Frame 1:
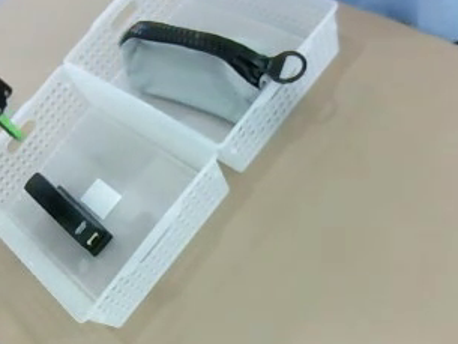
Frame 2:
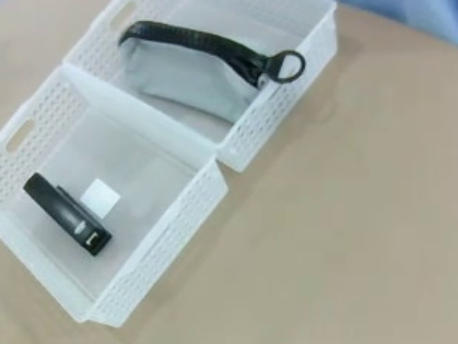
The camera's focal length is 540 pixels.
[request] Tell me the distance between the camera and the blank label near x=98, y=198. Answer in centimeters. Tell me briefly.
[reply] Roughly 64.5 cm from the viewpoint.
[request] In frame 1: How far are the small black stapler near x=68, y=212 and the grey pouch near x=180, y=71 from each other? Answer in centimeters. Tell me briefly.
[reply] Somewhere around 20.7 cm.
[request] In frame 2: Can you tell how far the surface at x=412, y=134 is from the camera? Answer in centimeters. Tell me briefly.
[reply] Around 54.9 cm.
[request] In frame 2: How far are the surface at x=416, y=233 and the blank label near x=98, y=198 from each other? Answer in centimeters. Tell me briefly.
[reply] Somewhere around 36.8 cm.
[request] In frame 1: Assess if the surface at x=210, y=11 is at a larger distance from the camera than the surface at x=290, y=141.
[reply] yep
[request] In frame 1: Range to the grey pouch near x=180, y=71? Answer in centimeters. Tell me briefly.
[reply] Maybe 62.7 cm.
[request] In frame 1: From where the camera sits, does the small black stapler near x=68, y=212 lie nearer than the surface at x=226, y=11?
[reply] yep
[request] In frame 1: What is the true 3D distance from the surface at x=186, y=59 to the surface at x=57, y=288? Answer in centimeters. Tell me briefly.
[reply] About 28.8 cm, straight-line.
